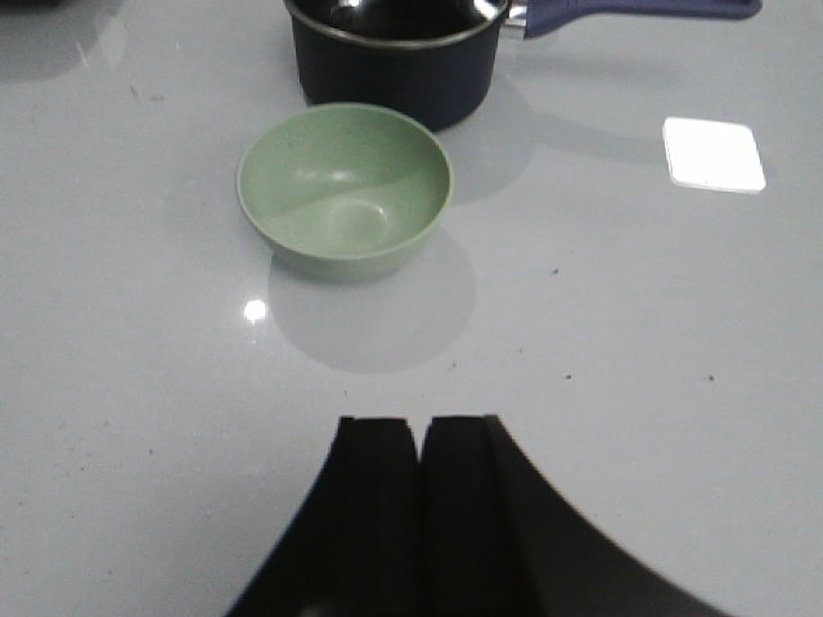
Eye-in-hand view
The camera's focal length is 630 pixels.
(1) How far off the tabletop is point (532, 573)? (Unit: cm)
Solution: 26.8
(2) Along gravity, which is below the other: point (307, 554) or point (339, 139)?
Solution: point (339, 139)
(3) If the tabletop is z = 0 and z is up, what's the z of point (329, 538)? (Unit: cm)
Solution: 26.2
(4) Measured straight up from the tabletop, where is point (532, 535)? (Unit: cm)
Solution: 26.4
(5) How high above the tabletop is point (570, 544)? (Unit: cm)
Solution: 26.5
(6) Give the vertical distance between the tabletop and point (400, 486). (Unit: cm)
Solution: 25.4
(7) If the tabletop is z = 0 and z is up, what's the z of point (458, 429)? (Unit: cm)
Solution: 24.5
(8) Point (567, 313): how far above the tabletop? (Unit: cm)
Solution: 0.0
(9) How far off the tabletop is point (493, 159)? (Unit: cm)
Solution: 0.0
